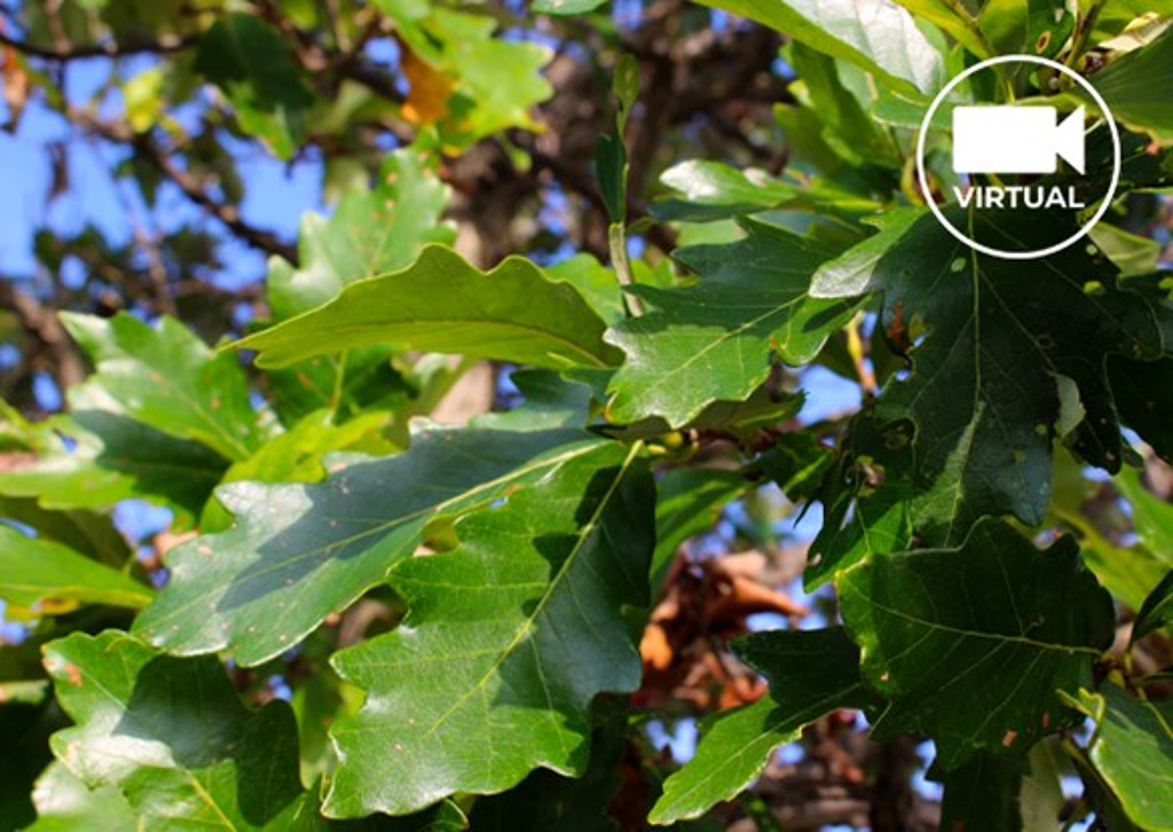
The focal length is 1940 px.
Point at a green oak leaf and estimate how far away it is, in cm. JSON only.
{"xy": [332, 537], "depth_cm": 54.3}
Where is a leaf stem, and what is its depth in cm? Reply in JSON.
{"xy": [623, 266], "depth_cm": 53.1}
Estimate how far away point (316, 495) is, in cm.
55.5
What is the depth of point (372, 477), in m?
0.56
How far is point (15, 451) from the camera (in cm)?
72.6
